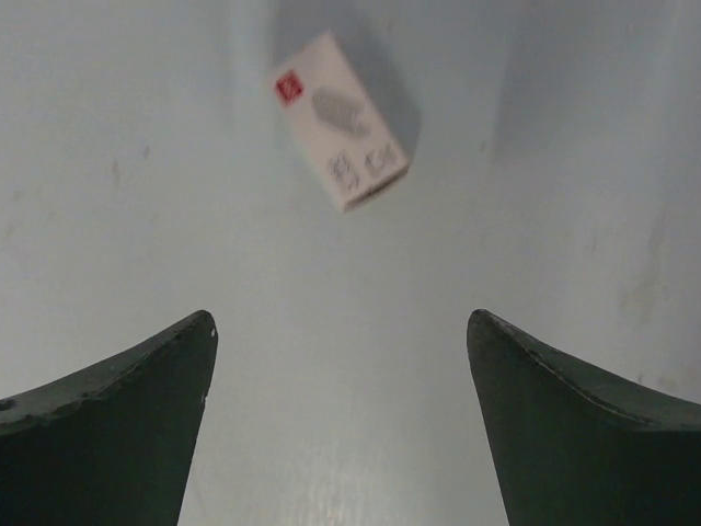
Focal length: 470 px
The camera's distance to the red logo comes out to 17.2 centimeters.
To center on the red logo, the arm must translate left.
